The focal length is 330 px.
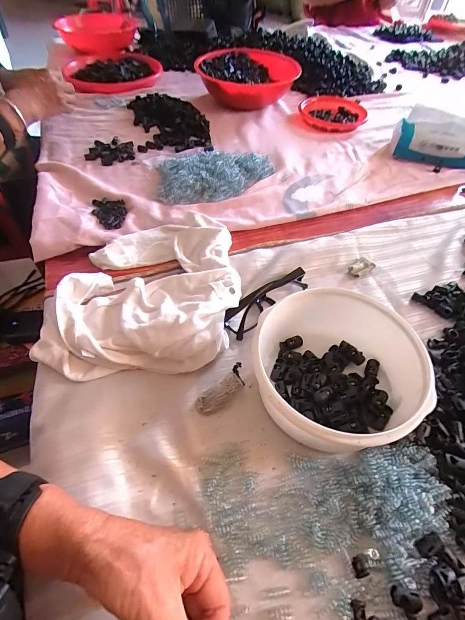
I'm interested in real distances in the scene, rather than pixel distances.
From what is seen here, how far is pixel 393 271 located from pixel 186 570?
16.94 inches

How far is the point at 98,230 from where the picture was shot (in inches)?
20.50

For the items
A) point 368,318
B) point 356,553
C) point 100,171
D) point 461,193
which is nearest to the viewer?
point 356,553

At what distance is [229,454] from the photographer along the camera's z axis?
0.32 metres

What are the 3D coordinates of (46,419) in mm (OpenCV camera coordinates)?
(-192, 113, 344)

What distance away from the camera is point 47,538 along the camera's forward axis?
0.22 meters

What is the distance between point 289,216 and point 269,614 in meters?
0.50

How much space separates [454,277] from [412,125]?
0.37 m

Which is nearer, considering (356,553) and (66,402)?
(356,553)

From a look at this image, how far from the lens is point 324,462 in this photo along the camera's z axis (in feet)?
1.04

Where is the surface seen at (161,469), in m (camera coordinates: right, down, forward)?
(-0.067, 0.150, 0.313)

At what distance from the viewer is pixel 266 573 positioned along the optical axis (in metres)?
0.27

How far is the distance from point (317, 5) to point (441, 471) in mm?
1877

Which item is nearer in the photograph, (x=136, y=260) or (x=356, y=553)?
(x=356, y=553)

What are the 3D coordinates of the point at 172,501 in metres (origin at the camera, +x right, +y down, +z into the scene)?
(-0.054, 0.171, 0.298)

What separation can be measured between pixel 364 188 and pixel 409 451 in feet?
1.53

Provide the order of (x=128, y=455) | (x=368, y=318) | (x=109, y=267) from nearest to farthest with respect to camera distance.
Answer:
(x=128, y=455)
(x=368, y=318)
(x=109, y=267)

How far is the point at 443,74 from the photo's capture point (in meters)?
1.04

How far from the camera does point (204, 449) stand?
1.076 feet

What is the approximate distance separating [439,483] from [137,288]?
36.1cm

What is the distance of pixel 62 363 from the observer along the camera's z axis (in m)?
0.37

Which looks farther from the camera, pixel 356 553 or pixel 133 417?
pixel 133 417

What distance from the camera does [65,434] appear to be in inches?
12.78
